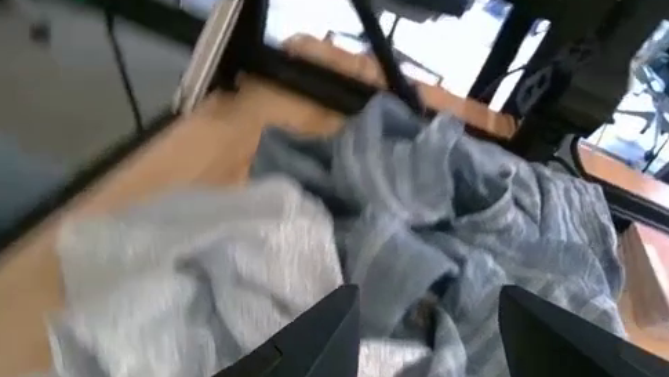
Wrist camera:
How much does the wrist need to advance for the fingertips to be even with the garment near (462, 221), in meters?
about 0.165m
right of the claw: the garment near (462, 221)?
yes
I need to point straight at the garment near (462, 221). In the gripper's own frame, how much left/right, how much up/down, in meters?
0.032m right; 0.037m down
